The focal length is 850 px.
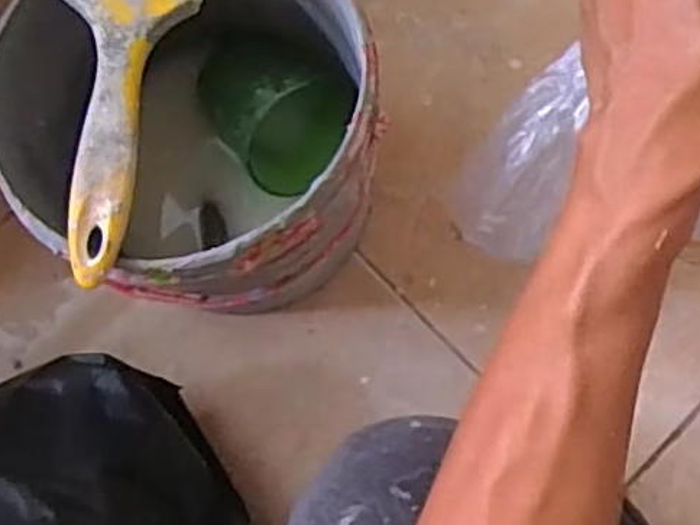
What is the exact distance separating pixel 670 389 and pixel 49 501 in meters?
0.357

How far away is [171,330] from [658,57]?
34.8 centimetres

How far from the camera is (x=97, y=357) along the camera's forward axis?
18.02 inches

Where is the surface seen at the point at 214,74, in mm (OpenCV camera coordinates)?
(-82, -114, 506)

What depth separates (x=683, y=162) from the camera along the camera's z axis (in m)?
0.295

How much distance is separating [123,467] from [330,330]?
0.527ft

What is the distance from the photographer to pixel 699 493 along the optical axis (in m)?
0.510

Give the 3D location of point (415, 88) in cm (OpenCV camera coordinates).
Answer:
(4.4, -11.6, 55.9)

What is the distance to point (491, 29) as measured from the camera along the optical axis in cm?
56.6

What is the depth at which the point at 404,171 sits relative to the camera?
55.5cm

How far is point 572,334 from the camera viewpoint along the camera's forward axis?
0.300m

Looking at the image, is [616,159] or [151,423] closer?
[616,159]

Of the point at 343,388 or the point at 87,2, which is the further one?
the point at 343,388

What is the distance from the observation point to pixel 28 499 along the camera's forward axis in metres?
0.394

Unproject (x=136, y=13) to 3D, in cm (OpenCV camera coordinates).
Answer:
(-9.3, -10.8, 36.3)

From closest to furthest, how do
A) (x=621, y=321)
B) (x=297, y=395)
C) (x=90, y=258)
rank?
1. (x=621, y=321)
2. (x=90, y=258)
3. (x=297, y=395)

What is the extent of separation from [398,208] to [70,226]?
9.86 inches

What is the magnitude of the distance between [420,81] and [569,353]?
30.1 cm

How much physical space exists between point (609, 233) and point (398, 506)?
0.475 ft

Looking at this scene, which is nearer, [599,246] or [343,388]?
[599,246]

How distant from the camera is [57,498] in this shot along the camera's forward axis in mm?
398

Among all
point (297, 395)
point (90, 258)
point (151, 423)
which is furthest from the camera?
point (297, 395)

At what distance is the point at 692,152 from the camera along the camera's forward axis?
29.4 centimetres
